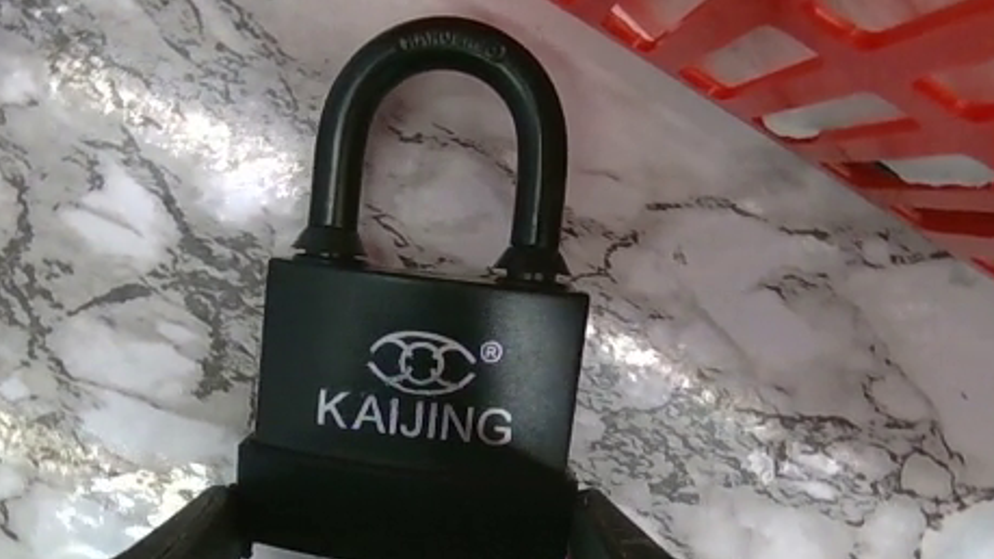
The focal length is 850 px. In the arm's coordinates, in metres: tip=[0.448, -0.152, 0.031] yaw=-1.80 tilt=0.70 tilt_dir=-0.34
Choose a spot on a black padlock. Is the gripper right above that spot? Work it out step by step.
Black padlock: pixel (416, 399)
Spot straight below the gripper: (407, 511)
Gap right in the picture ~ 0.002 m
Gap up in the picture ~ 0.021 m
Picture right, in the arm's axes = (cos(yaw), sin(yaw)) = (cos(-1.80), sin(-1.80)) = (-0.227, -0.974)
Picture up, in the arm's axes = (-sin(yaw), cos(yaw)) = (0.974, -0.227)
Move = gap right * picture right + gap up * picture up = 0.002 * (-0.227, -0.974) + 0.021 * (0.974, -0.227) = (0.020, -0.007) m
New position = tip + move = (0.448, -0.152) + (0.020, -0.007) = (0.468, -0.159) m
Length of the move = sqrt(0.020**2 + (-0.007)**2) = 0.021 m
Lined up (within 0.02 m)? 0.021 >= 0.02, so no
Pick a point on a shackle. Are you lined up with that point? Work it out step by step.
Shackle: pixel (445, 42)
Spot straight below the gripper: (407, 511)
Gap right in the picture ~ 0.007 m
Gap up in the picture ~ 0.079 m
Picture right, in the arm's axes = (cos(yaw), sin(yaw)) = (cos(-1.80), sin(-1.80)) = (-0.227, -0.974)
Picture up, in the arm's axes = (-sin(yaw), cos(yaw)) = (0.974, -0.227)
Move = gap right * picture right + gap up * picture up = 0.007 * (-0.227, -0.974) + 0.079 * (0.974, -0.227) = (0.075, -0.025) m
New position = tip + move = (0.448, -0.152) + (0.075, -0.025) = (0.523, -0.177) m
Length of the move = sqrt(0.075**2 + (-0.025)**2) = 0.079 m
Lined up (within 0.02 m)? 0.079 >= 0.02, so no
